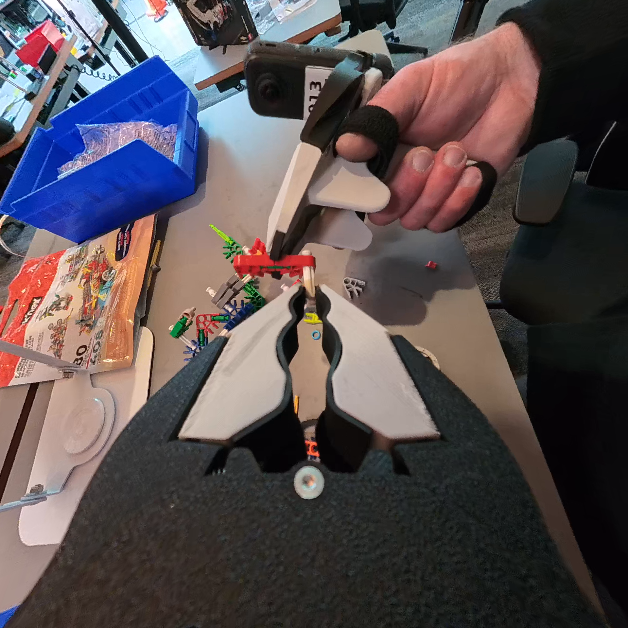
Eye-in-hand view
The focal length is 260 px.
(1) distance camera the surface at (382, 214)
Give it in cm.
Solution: 19.2
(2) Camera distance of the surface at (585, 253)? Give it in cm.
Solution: 61.8
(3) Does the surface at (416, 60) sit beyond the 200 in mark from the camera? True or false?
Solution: false
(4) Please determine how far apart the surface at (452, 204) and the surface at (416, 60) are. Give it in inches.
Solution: 92.5
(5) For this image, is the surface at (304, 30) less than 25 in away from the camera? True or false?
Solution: false
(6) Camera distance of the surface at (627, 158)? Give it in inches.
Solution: 22.1
